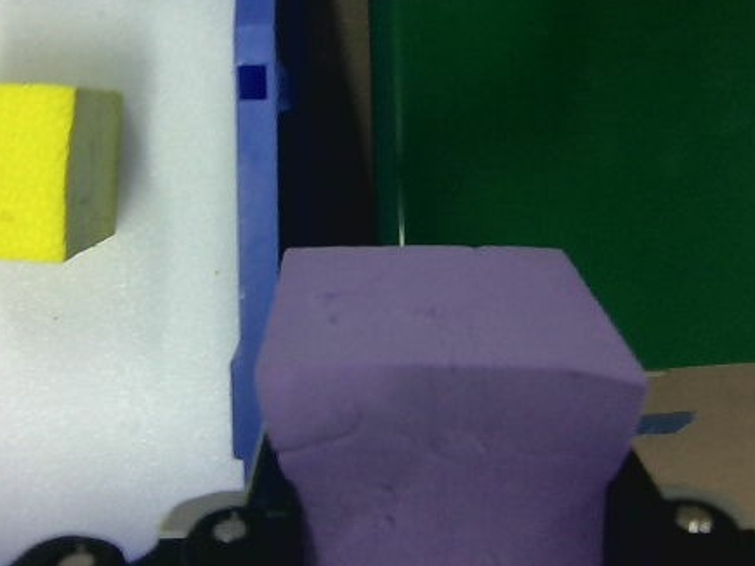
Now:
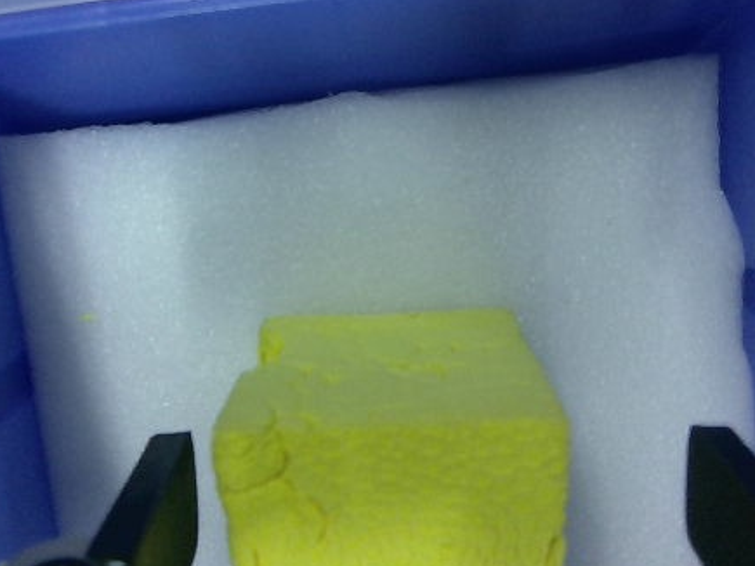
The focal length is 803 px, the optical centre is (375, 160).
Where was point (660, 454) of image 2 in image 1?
[202, 182]
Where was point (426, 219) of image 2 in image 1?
[75, 35]
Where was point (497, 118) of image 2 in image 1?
out of view
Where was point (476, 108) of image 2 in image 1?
out of view
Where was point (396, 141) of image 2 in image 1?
out of view
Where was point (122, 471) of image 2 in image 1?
out of view
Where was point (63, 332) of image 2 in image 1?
out of view
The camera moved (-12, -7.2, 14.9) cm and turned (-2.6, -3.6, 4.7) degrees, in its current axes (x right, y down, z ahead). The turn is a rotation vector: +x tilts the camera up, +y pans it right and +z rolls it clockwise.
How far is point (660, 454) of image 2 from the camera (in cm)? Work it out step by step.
In image 1: (202, 182)
Lens distortion: small
Corrected for the turn = (202, 182) rotated by (2.6, 3.6, -4.7) degrees = (255, 157)
Shift in x = 255 − 660 = -405 px
Pixels from centre = 255 − 375 = -120 px
Depth = (focal length × move right − pixels from centre × move ahead) / shift = (803 × (-12) − (-120) × 14.9) / (-405) = (-9636 − (-1788)) / (-405) = -7848 / (-405) = 19.4 cm
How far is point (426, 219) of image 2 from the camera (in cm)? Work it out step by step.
In image 1: (75, 35)
Lens distortion: small
Corrected for the turn = (75, 35) rotated by (2.6, 3.6, -4.7) degrees = (119, 23)
Shift in x = 119 − 426 = -307 px
Pixels from centre = 119 − 375 = -256 px
Depth = (focal length × move right − pixels from centre × move ahead) / shift = (803 × (-12) − (-256) × 14.9) / (-307) = (-9636 − (-3814.4)) / (-307) = -5821.6 / (-307) = 19.0 cm
